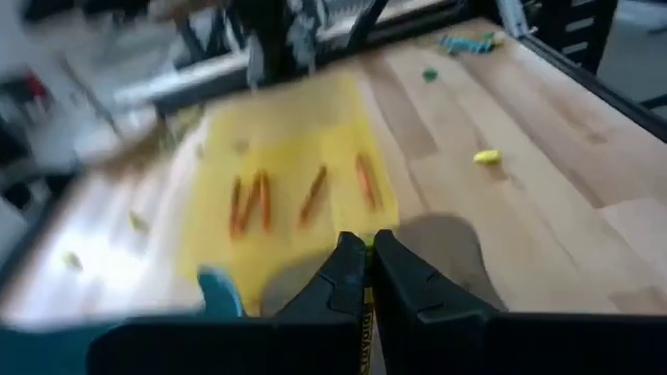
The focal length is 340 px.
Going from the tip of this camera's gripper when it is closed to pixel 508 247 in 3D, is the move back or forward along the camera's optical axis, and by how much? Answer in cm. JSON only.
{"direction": "forward", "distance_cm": 16.7}

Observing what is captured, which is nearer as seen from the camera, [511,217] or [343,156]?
[511,217]

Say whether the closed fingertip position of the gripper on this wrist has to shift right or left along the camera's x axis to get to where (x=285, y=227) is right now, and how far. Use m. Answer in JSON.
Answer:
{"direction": "left", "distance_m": 0.063}

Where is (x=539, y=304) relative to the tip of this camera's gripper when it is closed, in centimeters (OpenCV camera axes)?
(13.7, 6.3, 13.1)

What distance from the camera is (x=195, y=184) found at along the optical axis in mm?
452

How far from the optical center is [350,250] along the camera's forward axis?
0.088 m

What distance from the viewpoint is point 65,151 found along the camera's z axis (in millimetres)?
587

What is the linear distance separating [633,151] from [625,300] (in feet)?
0.519

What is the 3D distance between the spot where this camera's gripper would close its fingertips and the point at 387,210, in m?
0.229

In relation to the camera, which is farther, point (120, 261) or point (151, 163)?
point (151, 163)

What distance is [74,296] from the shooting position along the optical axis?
36.6 cm

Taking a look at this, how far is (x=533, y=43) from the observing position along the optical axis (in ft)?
1.575

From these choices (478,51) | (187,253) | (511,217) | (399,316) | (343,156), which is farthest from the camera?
(478,51)

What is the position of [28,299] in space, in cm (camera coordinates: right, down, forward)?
(-34.9, 12.4, 38.0)

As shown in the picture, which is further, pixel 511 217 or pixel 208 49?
pixel 208 49

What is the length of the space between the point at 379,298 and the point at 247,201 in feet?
1.072

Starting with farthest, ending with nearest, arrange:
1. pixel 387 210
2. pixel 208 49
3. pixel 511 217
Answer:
pixel 208 49, pixel 387 210, pixel 511 217

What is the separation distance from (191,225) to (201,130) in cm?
21.5

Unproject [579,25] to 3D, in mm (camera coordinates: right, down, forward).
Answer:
(434, -293, 593)

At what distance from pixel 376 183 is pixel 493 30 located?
0.364 metres

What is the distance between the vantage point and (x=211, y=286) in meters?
0.197

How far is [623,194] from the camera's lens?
0.282 meters

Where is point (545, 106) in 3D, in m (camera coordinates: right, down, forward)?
(0.240, -0.095, 0.382)

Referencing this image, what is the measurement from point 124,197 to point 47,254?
11.2cm

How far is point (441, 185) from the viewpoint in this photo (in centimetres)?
34.0

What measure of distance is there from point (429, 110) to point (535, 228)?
20.6 centimetres

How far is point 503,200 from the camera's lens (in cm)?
30.9
